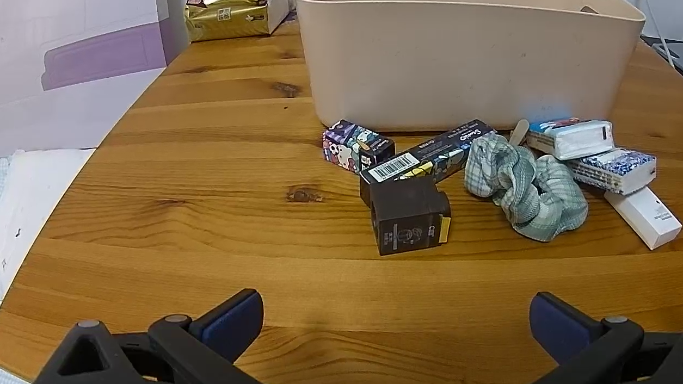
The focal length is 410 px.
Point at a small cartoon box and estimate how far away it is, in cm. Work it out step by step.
Pixel: (354, 146)
Edge pixels: (348, 170), (365, 127)
Size in the image = √((365 - 348)² + (170 - 127)²) = 46 px
Actual size ≈ 3.4 cm
Distance from the camera = focal length · actual size / size in the image = 410 · 3.4 / 46 = 30.3 cm
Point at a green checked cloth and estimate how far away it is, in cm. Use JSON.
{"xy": [528, 184], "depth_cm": 22.5}
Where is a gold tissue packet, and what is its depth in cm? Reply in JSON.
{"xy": [229, 10], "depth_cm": 48.6}
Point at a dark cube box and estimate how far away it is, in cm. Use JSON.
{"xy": [408, 216], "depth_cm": 22.8}
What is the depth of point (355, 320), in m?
0.212
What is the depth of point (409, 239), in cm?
24.1
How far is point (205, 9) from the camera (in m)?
0.485
